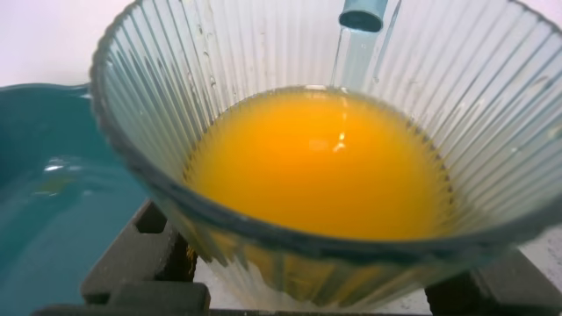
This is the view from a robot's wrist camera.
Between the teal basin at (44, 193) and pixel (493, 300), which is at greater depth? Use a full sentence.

Between the teal basin at (44, 193) and pixel (493, 300), the greater distance from the camera belongs to the teal basin at (44, 193).

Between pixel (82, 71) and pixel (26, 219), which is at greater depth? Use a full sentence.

Between pixel (82, 71) and pixel (26, 219), the greater distance from the camera belongs to pixel (82, 71).

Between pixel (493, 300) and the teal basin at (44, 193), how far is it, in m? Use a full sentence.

The actual distance between the teal basin at (44, 193) and pixel (493, 300) is close to 0.337 m.

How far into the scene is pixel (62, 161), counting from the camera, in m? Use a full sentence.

From the lens, pixel (62, 161) is about 0.277 m away.

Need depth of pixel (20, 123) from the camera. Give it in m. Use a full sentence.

Pixel (20, 123) appears at a camera distance of 0.252 m.

